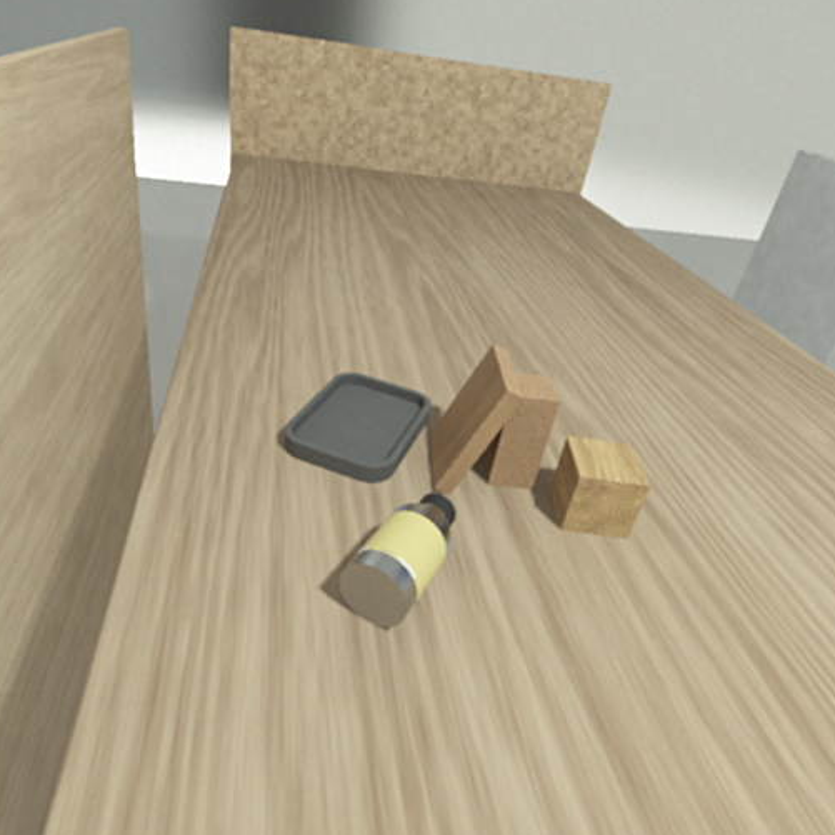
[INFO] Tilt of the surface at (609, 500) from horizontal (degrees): 90
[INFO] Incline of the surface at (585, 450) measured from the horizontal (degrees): 0
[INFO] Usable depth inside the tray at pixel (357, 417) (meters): 0.01
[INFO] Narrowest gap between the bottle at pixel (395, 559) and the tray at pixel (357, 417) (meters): 0.06
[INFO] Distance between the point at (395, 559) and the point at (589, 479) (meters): 0.18
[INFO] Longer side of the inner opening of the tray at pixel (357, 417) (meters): 0.13
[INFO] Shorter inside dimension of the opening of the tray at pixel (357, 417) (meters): 0.09
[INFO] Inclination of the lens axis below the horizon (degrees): 32
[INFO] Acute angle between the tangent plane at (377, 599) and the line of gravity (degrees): 0
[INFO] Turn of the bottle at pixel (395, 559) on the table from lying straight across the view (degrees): 64
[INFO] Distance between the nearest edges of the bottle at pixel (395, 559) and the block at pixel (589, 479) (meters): 0.10
